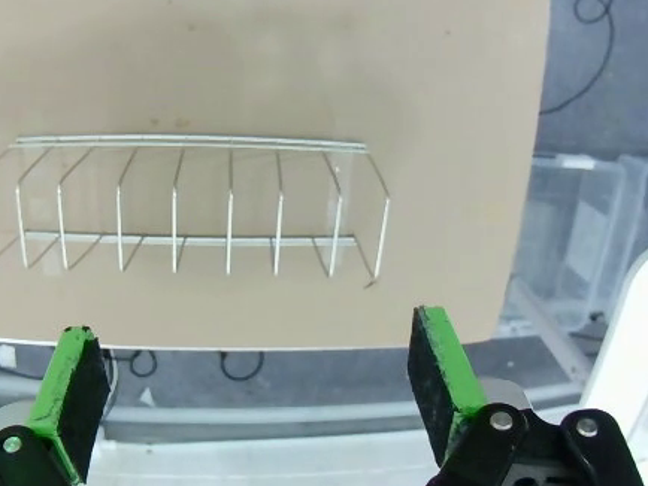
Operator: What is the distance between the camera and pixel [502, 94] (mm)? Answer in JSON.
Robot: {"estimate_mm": 439}
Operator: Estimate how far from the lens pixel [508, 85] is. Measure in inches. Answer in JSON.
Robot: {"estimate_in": 17.2}
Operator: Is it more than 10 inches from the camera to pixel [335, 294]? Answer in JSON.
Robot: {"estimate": true}
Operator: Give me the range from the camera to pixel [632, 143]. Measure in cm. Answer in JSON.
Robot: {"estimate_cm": 136.6}
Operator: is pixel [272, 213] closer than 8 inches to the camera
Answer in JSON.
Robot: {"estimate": false}
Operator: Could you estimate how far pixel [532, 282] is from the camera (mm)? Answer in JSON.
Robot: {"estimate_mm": 1511}
